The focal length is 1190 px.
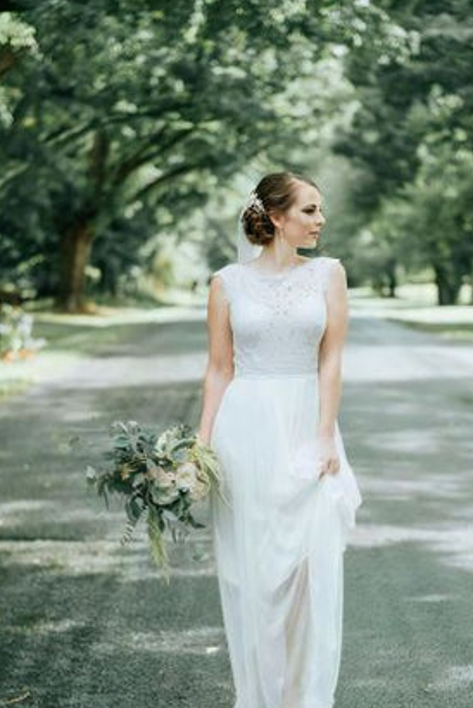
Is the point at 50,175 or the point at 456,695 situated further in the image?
the point at 50,175

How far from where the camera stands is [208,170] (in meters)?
42.8

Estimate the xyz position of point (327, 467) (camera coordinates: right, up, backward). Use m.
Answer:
(0.35, -0.44, -4.64)

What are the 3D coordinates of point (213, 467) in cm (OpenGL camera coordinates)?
(-9, -44, -457)

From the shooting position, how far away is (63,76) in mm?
24084

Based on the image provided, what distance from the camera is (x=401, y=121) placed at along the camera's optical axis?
3703 cm

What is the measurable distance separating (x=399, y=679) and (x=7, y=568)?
3.01 m

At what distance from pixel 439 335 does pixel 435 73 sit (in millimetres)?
6979

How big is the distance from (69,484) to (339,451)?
5.63 metres

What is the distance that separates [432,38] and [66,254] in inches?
656

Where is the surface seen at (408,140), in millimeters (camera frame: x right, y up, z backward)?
(5575, 6904, -38840)

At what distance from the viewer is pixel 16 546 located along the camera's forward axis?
25.7 ft

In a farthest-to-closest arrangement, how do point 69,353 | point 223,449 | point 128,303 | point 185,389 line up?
point 128,303 → point 69,353 → point 185,389 → point 223,449

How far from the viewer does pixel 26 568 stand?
23.7 feet

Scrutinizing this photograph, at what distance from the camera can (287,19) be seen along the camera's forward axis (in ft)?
55.9

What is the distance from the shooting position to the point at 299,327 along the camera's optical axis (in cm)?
460

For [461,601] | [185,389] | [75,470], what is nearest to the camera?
[461,601]

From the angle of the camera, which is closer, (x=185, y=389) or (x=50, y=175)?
(x=185, y=389)

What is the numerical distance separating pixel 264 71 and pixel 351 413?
1348cm

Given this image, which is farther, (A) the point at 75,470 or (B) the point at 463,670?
(A) the point at 75,470

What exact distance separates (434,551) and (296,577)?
312 centimetres

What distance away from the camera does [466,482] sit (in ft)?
32.7

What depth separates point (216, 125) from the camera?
3468 cm
